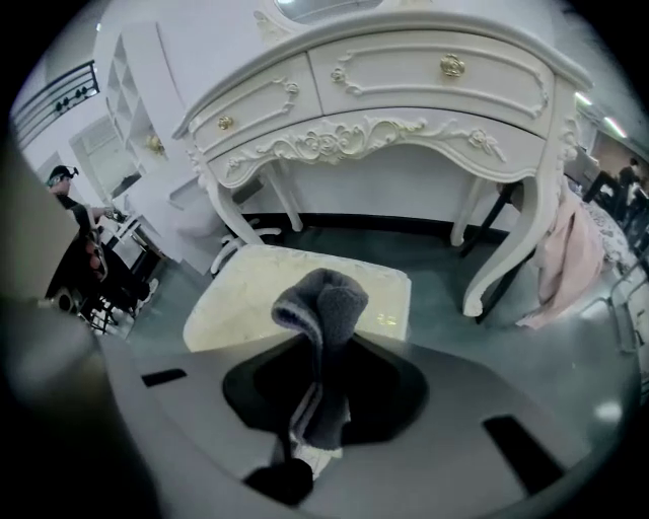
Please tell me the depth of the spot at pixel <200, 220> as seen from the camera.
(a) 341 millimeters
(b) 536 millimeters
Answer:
b
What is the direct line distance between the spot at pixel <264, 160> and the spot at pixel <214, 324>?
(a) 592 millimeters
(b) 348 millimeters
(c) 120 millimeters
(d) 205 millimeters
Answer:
b
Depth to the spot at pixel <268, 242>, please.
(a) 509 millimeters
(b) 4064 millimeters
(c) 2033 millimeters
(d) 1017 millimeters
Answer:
d
